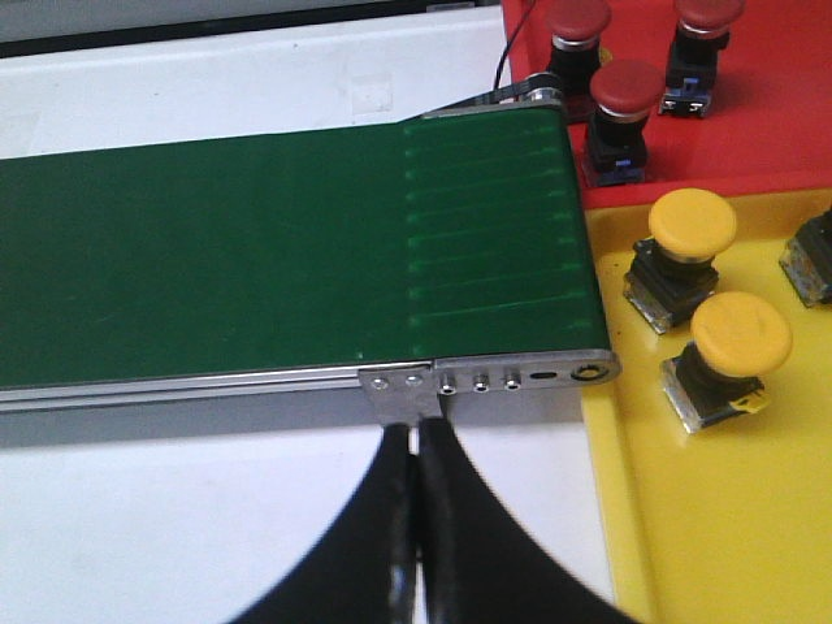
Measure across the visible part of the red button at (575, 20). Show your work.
Physical size ~ 3.5 cm
Edge pixels: (546, 20), (609, 20)
Apparent size = 609 - 546 = 63 px
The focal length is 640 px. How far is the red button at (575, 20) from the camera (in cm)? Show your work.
Depth = focal length * physical size / apparent size = 640 * 3.5 / 63 = 35.6 cm
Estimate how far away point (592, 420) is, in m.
0.305
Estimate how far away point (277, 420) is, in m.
0.353
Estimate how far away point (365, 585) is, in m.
0.066
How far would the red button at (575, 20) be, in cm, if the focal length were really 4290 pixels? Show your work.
Depth = focal length * physical size / apparent size = 4290 * 3.5 / 63 = 238.3 cm
